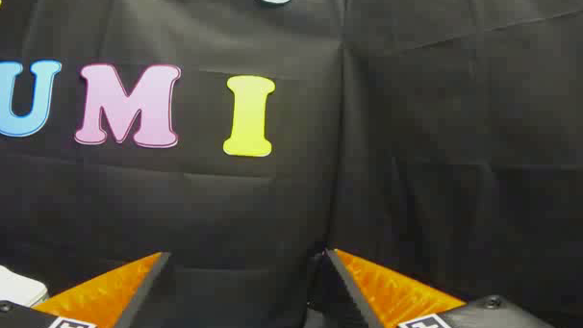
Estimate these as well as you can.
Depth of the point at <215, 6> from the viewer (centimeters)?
99.9 cm
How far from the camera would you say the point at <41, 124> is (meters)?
0.806 m
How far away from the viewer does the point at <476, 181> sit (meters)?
0.692 m
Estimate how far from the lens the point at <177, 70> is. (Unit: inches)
37.7 in
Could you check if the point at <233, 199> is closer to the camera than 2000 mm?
Yes
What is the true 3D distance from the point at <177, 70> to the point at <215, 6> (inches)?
13.0 in
